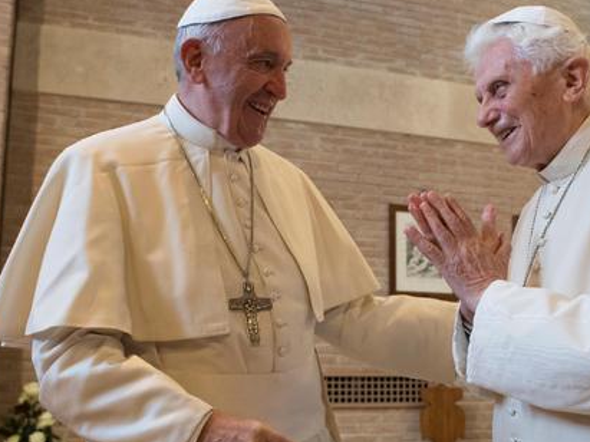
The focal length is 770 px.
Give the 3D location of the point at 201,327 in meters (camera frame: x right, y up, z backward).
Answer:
(-0.21, -0.24, -1.71)

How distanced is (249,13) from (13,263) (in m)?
0.84

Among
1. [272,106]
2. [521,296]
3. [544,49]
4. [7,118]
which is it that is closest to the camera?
[521,296]

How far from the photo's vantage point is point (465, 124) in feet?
25.0

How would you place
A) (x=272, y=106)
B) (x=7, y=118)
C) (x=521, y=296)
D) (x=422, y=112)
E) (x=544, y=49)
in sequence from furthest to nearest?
(x=422, y=112), (x=7, y=118), (x=272, y=106), (x=544, y=49), (x=521, y=296)

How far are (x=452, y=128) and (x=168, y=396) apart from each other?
643 centimetres

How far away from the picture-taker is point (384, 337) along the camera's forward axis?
2131 millimetres

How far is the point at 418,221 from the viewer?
5.75 feet

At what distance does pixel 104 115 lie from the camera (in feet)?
21.5

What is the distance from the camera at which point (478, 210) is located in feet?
24.6

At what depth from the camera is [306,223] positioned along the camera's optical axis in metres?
2.14

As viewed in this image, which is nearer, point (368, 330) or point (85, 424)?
point (85, 424)

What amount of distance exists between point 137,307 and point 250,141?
561 millimetres

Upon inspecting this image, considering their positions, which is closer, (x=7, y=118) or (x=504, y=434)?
(x=504, y=434)

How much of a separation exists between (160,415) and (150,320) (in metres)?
0.28

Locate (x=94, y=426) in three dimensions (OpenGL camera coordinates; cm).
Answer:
(-41, -42, -156)

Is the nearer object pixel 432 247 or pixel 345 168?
pixel 432 247

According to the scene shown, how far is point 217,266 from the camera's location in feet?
5.99

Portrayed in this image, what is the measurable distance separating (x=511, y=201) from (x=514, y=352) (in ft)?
21.4

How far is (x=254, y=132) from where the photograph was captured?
6.68ft

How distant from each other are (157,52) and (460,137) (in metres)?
2.98

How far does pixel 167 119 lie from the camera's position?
2097 mm

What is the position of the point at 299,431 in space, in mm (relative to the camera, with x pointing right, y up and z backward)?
(10, -501, -1806)
